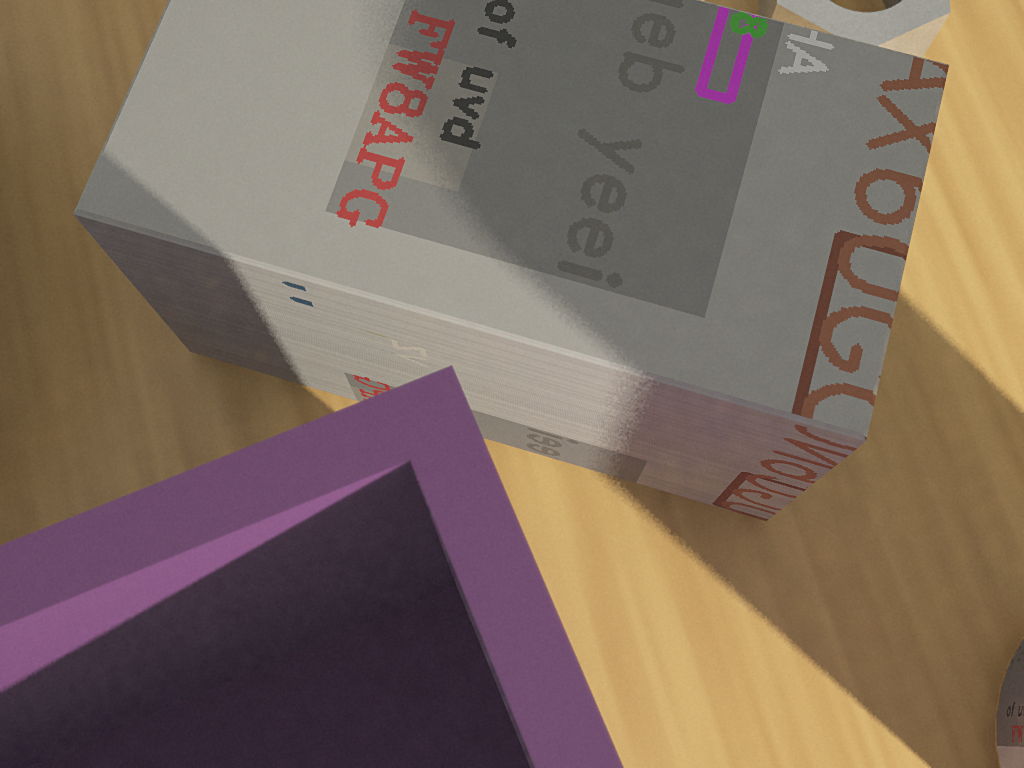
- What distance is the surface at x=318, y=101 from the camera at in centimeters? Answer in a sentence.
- The picture puts the surface at x=318, y=101 at a depth of 19.2cm.
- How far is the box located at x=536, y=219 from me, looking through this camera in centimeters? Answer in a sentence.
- The picture puts the box located at x=536, y=219 at a depth of 18.6cm.
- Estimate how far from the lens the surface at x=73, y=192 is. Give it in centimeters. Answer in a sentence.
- The estimated depth of the surface at x=73, y=192 from the camera is 26.7cm.
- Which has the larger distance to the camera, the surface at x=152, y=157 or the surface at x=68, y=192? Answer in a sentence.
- Seen from the camera, of the surface at x=152, y=157 and the surface at x=68, y=192 the further one is the surface at x=68, y=192.
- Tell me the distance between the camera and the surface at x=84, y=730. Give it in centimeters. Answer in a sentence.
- The distance between the camera and the surface at x=84, y=730 comes out to 21.5cm.
